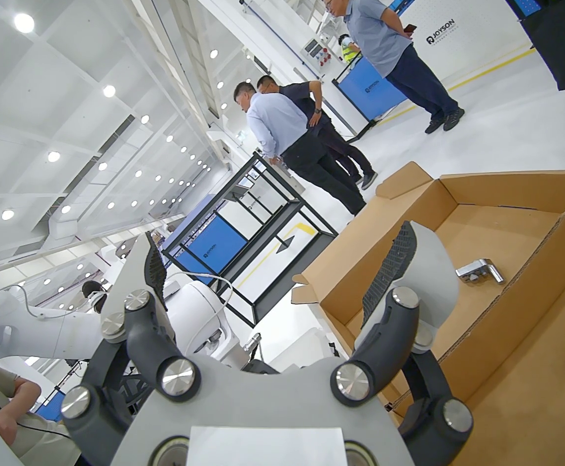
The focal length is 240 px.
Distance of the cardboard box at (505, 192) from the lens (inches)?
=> 13.0 in
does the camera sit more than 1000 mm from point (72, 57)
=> Yes
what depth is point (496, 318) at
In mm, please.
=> 225 mm
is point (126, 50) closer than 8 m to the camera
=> Yes
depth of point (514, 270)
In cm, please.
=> 28.4 cm
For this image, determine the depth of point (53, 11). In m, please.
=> 2.150 m
